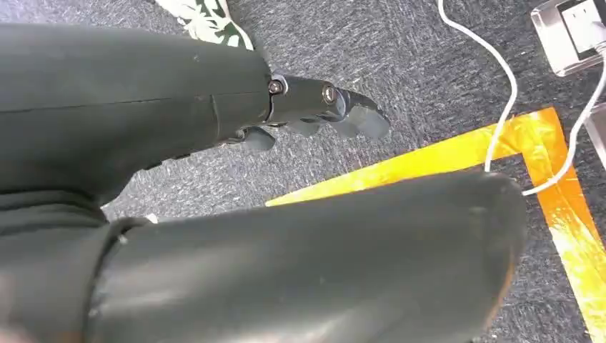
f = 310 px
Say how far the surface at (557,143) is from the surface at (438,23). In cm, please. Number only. 13.2
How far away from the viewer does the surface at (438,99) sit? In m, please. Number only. 0.262
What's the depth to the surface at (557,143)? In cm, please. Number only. 23.3
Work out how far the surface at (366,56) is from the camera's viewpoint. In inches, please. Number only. 10.9
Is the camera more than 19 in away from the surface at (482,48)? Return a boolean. False
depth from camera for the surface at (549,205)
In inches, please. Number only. 9.4
